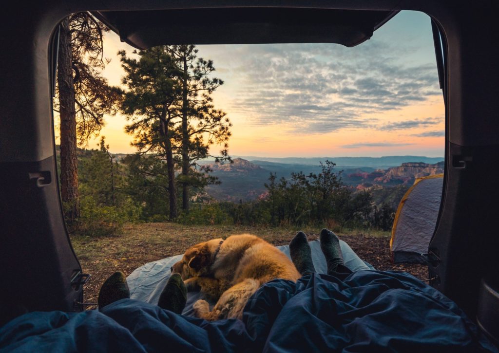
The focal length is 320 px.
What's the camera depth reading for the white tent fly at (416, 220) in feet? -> approximately 11.9 ft
